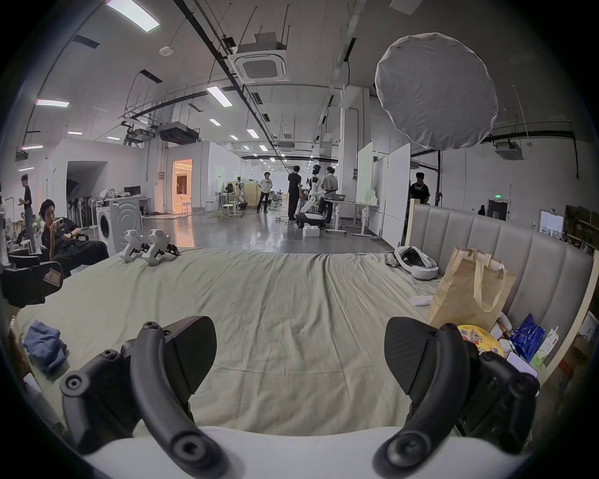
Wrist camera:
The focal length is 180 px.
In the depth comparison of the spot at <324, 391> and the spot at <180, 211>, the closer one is the spot at <324, 391>.
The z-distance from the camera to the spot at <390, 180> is 9.9 feet.
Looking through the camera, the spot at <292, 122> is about 21.6 feet away.
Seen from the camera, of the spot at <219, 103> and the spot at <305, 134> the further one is the spot at <305, 134>.
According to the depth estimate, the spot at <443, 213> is 2.4 feet from the camera.
